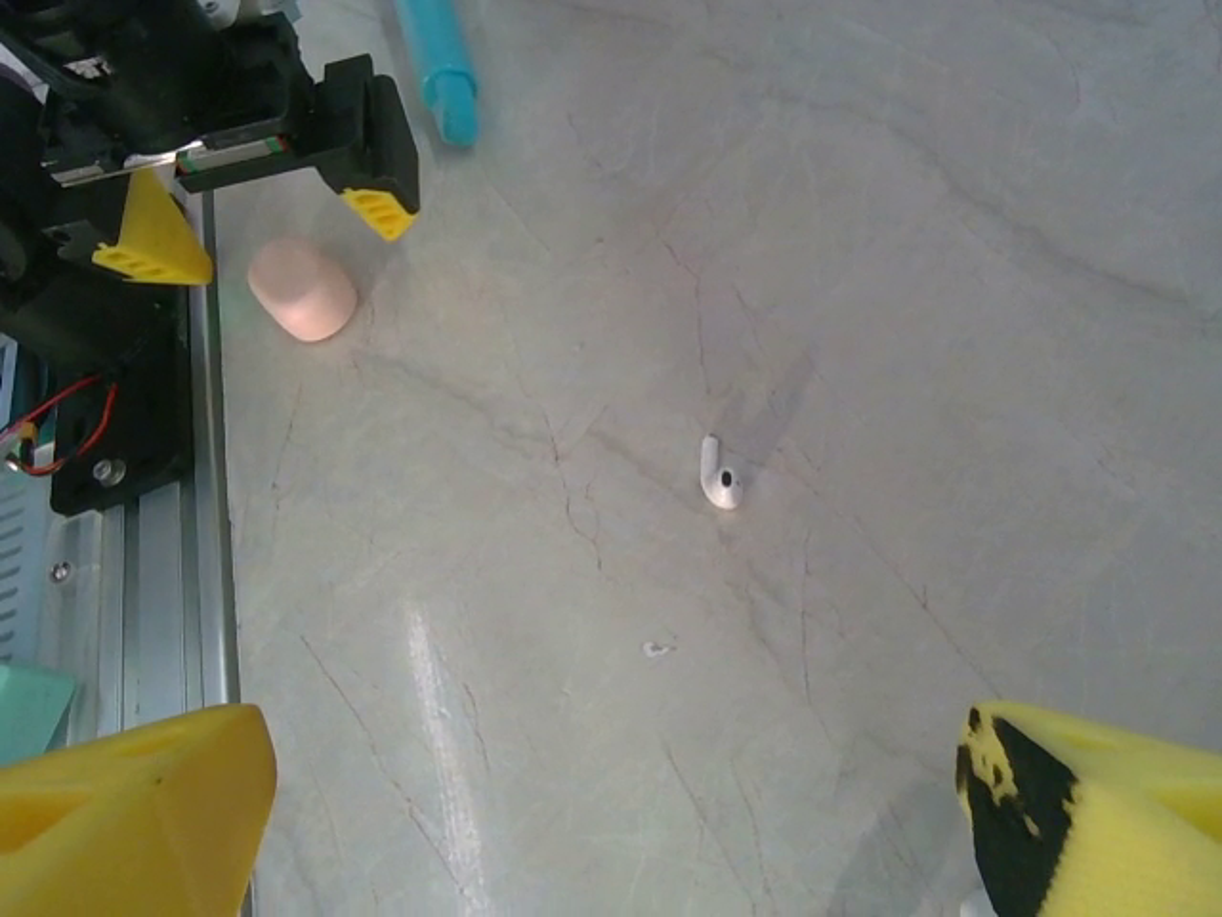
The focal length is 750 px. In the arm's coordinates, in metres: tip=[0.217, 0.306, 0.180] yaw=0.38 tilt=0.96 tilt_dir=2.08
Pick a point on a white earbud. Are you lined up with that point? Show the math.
White earbud: at (720, 476)
Going straight down, the gripper lands at: (711, 812)
Gap right in the picture ≈ 0.013 m
Gap up in the picture ≈ 0.110 m
Picture right, in the arm's axes = (cos(yaw), sin(yaw)) = (cos(0.38), sin(0.38)) = (0.929, 0.371)
Picture up, in the arm's axes = (-sin(yaw), cos(yaw)) = (-0.371, 0.929)
Move = gap right * picture right + gap up * picture up = 0.013 * (0.929, 0.371) + 0.110 * (-0.371, 0.929) = (-0.029, 0.107) m
New position = tip + move = (0.217, 0.306) + (-0.029, 0.107) = (0.188, 0.413) m
Length of the move = sqrt((-0.029)^2 + 0.107^2) = 0.111 m
Lined up (within 0.02 m)? 0.111 >= 0.02, so no
